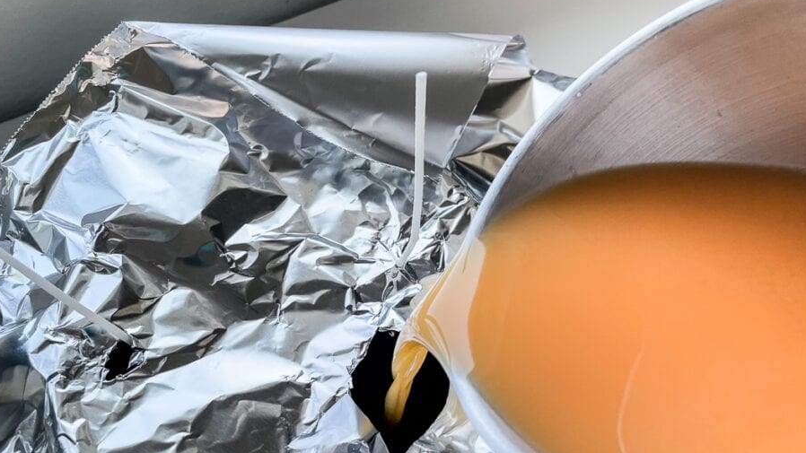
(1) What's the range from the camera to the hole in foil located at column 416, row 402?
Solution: Approximately 14.0in.
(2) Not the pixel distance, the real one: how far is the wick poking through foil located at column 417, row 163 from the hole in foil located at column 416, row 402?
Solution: Somewhere around 2.8in.
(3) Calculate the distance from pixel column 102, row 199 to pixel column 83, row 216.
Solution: Close to 0.3in.
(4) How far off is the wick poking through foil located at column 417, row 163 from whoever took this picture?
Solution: 14.6in or so.
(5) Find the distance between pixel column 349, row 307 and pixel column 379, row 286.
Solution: That's roughly 0.5in.
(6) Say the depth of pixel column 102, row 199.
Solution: The depth is 14.9in.
